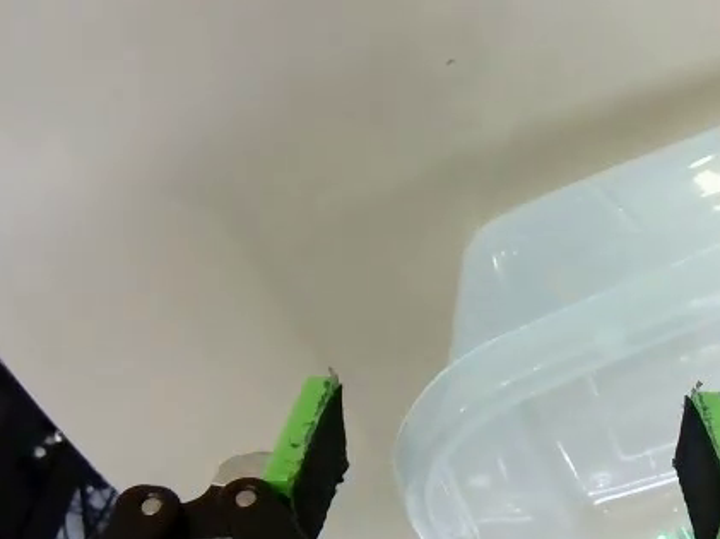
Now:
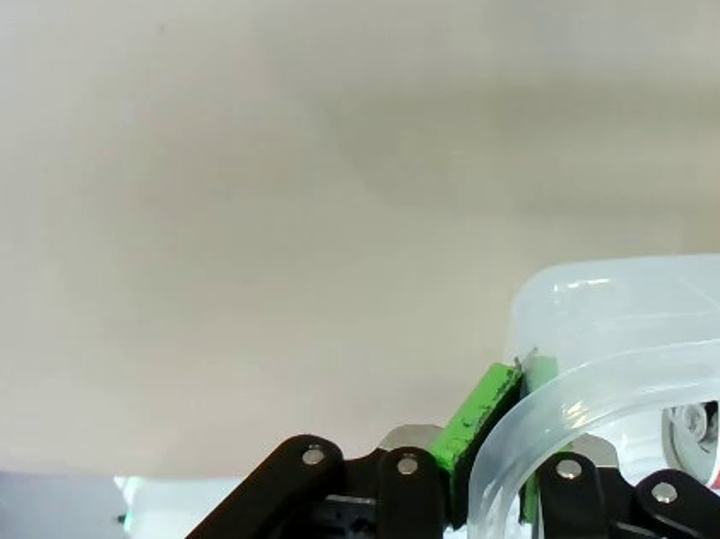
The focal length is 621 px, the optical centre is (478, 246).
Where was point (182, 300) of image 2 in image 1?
out of view
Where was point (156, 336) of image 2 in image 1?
[677, 319]
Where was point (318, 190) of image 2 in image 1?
out of view
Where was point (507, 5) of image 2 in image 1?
out of view
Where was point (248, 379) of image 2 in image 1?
out of view
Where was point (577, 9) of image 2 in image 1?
out of view
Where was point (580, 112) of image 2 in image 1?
out of view
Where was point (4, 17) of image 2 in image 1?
out of view
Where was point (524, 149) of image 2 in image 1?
out of view
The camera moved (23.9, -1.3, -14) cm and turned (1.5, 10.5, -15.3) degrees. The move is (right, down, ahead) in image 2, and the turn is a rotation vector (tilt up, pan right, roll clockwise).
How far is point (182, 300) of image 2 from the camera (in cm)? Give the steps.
Match in image 1: out of view, so can't triangulate
Estimated depth ≈ 36.5 cm
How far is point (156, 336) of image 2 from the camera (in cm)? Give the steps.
Match in image 1: (677, 319)
Lens distortion: too large to triangulate
Estimated depth ≈ 37.6 cm
